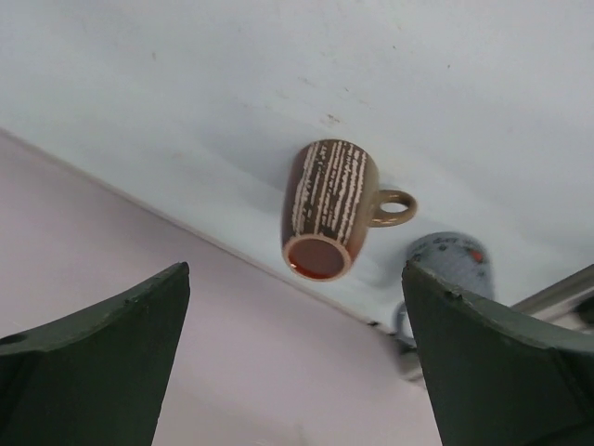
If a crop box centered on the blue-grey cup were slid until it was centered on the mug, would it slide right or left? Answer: left
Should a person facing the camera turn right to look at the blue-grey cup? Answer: no
